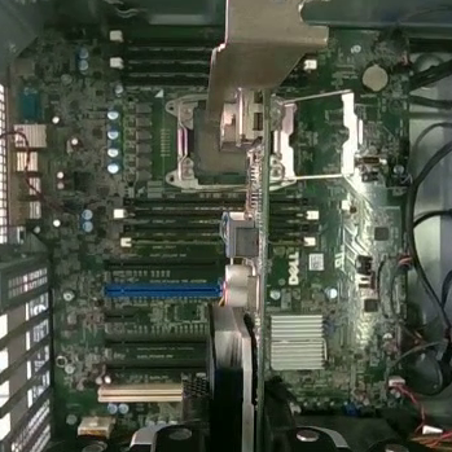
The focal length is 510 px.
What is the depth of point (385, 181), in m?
0.407
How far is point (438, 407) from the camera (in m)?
0.407
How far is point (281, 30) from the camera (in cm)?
11.3
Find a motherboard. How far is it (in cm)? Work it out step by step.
Location: (130, 201)
Opposite edges: (34, 234), (400, 220)
Size in pixels = √((400 - 34)² + (234 - 220)²) = 366 px
Actual size ≈ 29.1 cm
Distance = focal length × actual size / size in pixels = 510 × 29.1 / 366 = 40.5 cm
